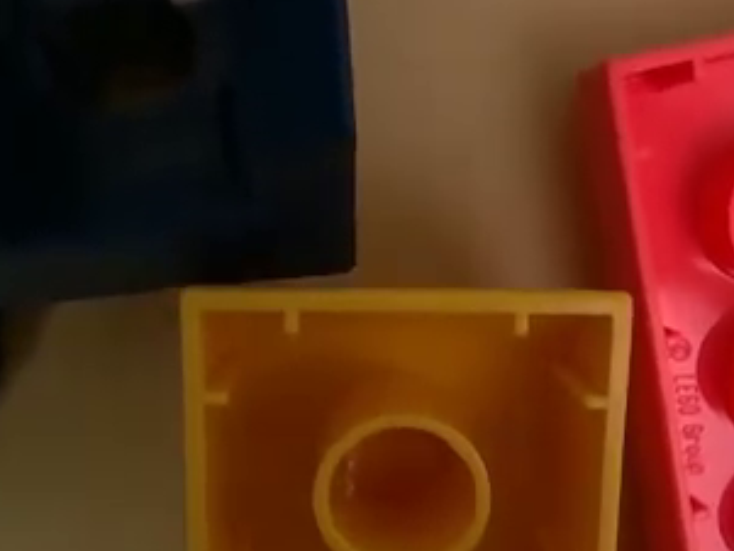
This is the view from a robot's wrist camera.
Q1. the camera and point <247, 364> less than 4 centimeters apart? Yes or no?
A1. No

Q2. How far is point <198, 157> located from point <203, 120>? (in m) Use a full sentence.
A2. The segment joining point <198, 157> and point <203, 120> has a length of 0.003 meters.

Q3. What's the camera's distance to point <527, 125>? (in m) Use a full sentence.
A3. In this image, the depth of point <527, 125> is roughly 0.092 meters.

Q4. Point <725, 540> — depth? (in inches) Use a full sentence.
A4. Relative to the camera, point <725, 540> sits at a depth of 3.6 inches.

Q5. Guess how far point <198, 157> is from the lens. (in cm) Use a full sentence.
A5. Point <198, 157> sits 7.0 centimeters from the camera.

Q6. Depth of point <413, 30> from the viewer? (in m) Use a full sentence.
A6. Relative to the camera, point <413, 30> sits at a depth of 0.091 meters.

